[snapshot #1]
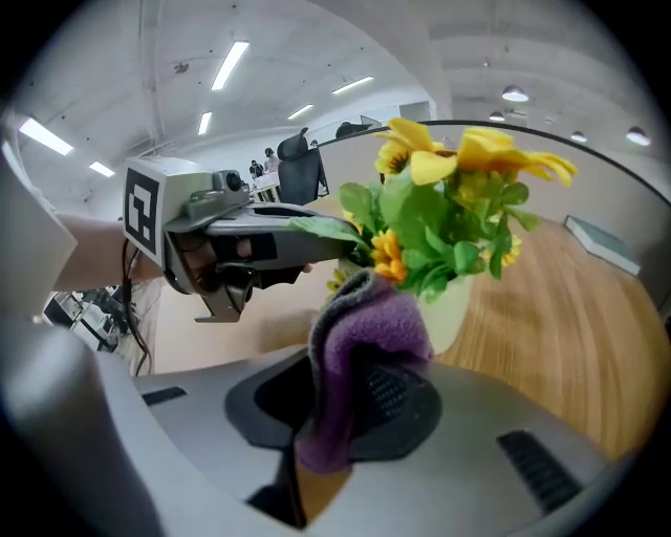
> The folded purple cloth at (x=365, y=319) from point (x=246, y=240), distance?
90 millimetres
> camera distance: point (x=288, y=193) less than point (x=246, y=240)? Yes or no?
no
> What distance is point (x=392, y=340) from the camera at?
80 millimetres
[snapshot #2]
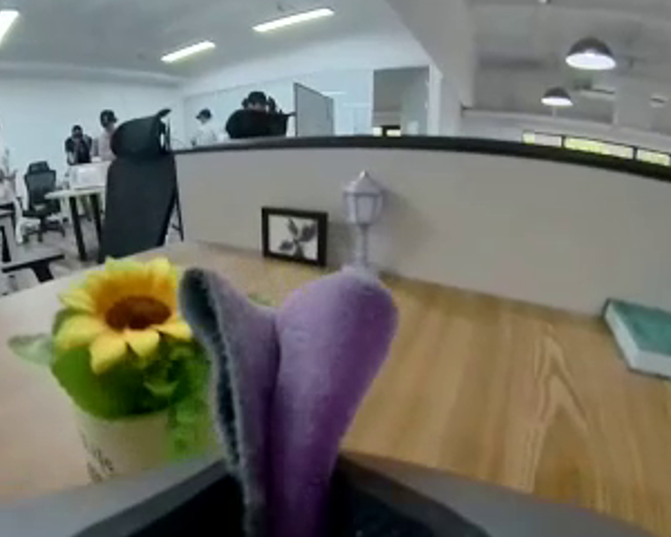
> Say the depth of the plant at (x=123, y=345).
121 millimetres
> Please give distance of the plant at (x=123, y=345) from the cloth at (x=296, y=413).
88 millimetres
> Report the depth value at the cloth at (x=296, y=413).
81 millimetres
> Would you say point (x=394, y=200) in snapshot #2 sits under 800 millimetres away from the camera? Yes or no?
yes
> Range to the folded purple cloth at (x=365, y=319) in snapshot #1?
81 millimetres
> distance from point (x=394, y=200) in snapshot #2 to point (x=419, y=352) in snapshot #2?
305 millimetres
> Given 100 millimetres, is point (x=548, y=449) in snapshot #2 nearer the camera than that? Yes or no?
no
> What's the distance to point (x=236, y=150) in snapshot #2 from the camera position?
721 millimetres
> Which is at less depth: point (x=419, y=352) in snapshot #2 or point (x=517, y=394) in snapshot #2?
point (x=517, y=394) in snapshot #2
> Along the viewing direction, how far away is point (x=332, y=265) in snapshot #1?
259 millimetres
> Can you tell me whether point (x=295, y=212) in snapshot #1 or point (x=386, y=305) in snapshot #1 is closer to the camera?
point (x=386, y=305) in snapshot #1
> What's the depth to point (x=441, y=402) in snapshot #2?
315 millimetres
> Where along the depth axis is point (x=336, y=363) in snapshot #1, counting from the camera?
83 millimetres
